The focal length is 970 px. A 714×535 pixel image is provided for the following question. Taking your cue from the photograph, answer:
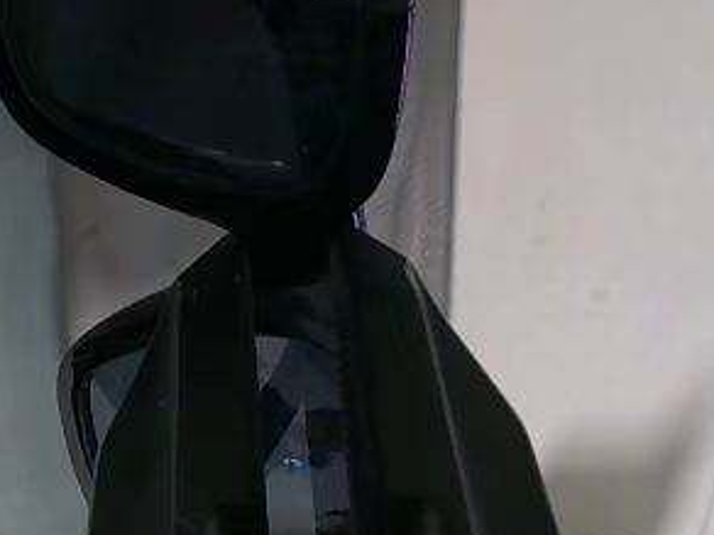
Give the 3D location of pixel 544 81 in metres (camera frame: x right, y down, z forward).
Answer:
(0.047, -0.048, 0.250)

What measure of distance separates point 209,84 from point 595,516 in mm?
261

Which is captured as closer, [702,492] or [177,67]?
[177,67]

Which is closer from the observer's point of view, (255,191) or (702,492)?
(255,191)

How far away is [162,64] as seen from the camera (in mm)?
119

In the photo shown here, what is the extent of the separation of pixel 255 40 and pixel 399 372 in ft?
0.15

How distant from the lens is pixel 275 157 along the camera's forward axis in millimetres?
121

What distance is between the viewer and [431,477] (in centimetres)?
8.8

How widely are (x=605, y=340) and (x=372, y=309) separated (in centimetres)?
21.1

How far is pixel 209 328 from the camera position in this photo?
0.354 feet

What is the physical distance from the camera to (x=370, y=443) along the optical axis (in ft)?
0.30

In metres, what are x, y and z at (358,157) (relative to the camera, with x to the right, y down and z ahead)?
(0.000, -0.014, 0.121)

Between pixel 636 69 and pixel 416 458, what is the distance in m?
0.21

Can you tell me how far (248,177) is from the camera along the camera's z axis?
12.3cm

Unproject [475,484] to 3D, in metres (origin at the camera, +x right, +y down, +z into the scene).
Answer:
(0.010, 0.019, 0.088)

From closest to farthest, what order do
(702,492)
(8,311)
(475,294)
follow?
(8,311)
(475,294)
(702,492)

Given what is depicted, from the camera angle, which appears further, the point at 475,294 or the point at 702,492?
the point at 702,492

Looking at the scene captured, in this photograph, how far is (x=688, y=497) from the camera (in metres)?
0.38

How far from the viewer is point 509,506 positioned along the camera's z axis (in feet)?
0.28

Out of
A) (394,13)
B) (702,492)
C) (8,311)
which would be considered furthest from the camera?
(702,492)

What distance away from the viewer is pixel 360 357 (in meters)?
0.10

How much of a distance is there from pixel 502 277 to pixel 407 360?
0.17 meters
